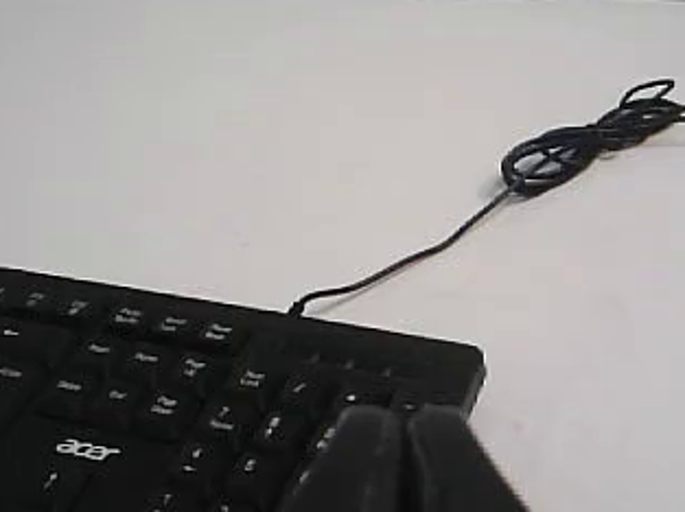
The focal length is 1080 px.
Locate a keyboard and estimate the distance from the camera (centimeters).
(x=18, y=419), 37.4cm
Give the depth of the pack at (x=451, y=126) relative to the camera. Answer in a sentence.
I don't see any pack in this image.
